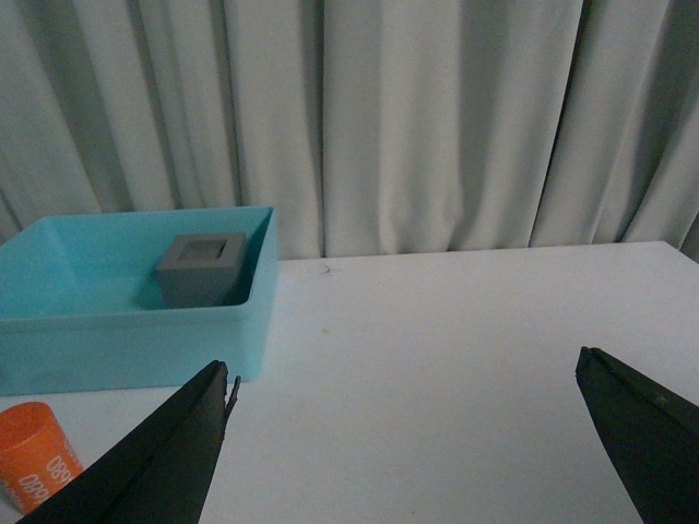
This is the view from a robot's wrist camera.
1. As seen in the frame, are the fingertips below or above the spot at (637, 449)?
Above.
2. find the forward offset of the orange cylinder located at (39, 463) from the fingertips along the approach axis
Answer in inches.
About 4.9 in.
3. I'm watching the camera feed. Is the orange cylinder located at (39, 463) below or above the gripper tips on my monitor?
Below.
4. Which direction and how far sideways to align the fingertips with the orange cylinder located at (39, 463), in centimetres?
23.6 cm left.
